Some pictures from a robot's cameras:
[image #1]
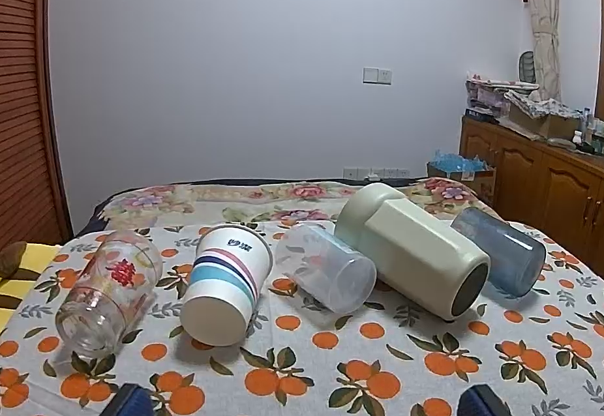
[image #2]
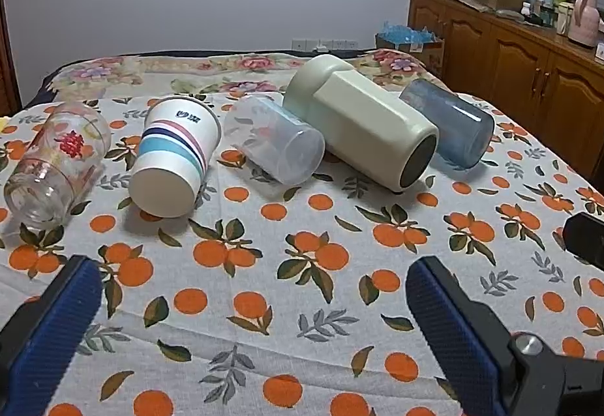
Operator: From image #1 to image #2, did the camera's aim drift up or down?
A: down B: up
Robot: A
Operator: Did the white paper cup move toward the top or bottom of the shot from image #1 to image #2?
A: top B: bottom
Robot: A
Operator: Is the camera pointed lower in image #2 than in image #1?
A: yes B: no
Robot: A
